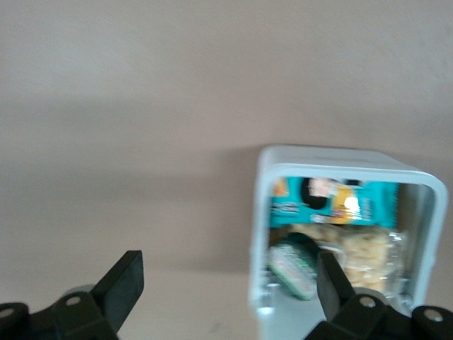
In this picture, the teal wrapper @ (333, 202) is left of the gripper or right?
right

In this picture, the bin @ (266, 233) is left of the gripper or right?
right

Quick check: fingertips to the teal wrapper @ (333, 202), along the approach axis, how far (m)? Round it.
0.08

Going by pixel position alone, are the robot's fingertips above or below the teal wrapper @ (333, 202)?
below

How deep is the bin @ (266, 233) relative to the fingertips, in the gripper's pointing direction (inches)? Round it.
3

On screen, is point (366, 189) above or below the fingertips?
above

